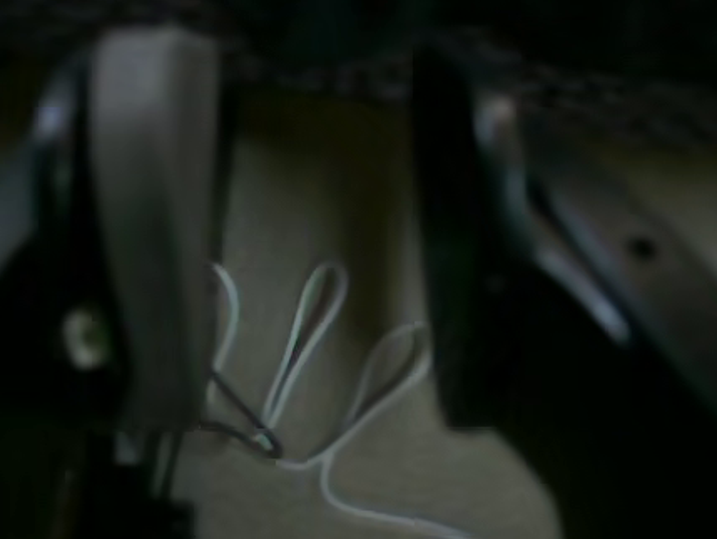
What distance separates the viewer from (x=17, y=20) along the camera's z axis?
0.297 metres

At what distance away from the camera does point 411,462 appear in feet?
2.557

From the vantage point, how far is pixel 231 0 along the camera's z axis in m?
0.257

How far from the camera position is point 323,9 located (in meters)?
0.258

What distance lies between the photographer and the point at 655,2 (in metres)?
0.250
